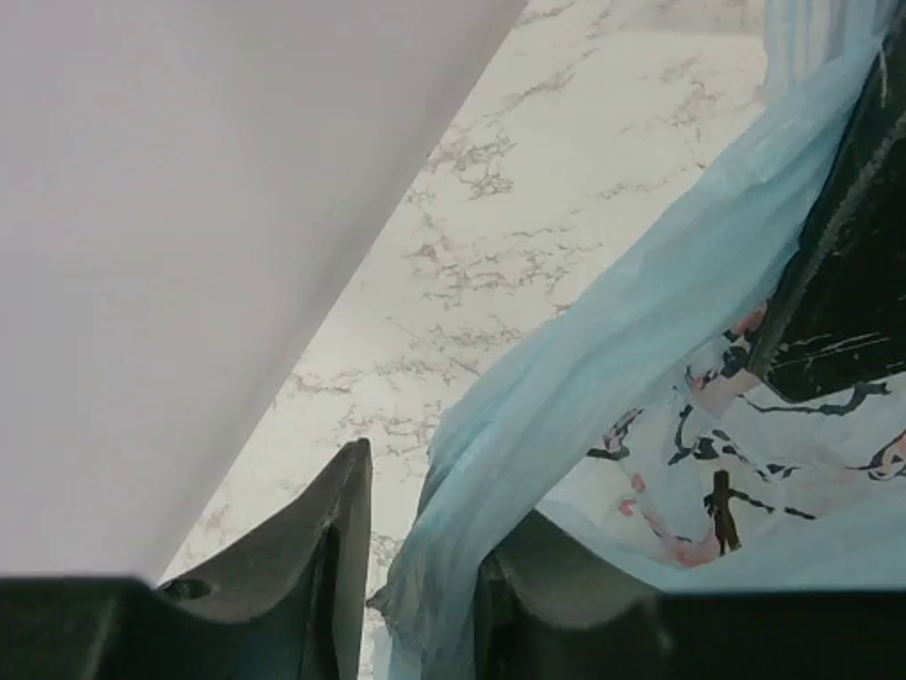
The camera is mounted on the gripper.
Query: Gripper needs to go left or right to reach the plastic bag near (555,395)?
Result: Right
